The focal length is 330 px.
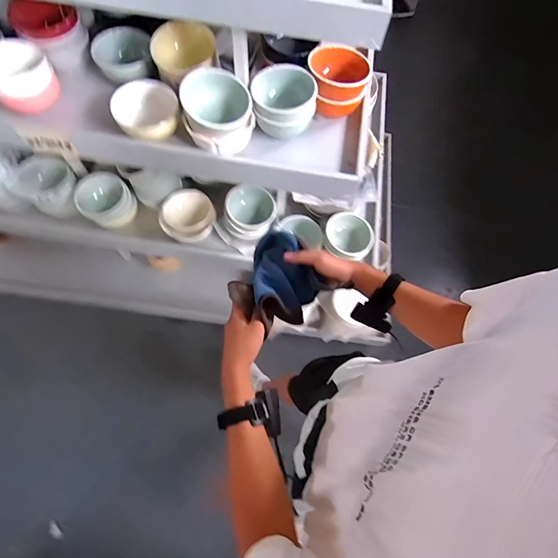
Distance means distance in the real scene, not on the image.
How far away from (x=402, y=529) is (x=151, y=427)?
1.648 m

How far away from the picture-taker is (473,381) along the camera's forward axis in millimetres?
250

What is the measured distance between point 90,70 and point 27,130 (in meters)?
0.243

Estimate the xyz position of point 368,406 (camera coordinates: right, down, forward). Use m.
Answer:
(0.105, 0.150, 0.380)

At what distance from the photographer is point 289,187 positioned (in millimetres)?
852

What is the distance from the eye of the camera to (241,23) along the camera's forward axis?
0.646m

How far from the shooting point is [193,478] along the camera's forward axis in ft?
4.870

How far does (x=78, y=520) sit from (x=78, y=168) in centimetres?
136.1

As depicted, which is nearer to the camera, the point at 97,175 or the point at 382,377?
the point at 382,377

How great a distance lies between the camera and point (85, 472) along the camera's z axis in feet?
4.825

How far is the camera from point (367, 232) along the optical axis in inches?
43.00

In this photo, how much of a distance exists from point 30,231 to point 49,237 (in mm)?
61

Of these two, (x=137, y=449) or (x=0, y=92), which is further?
(x=137, y=449)

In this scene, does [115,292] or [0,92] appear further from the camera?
[115,292]

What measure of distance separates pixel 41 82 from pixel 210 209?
51.2 centimetres

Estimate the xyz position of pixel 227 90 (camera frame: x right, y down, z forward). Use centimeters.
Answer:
(-11.8, -43.8, 77.9)

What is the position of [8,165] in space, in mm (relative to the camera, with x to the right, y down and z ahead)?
(-851, -355, 1060)

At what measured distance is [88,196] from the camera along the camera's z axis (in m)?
1.060

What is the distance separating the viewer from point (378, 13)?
55.7 cm

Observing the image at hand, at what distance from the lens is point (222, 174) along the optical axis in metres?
0.870

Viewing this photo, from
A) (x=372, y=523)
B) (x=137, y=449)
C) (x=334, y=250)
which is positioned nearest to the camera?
(x=372, y=523)

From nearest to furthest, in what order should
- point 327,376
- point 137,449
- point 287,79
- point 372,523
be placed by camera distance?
point 372,523, point 327,376, point 287,79, point 137,449

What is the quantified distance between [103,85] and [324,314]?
1.089m
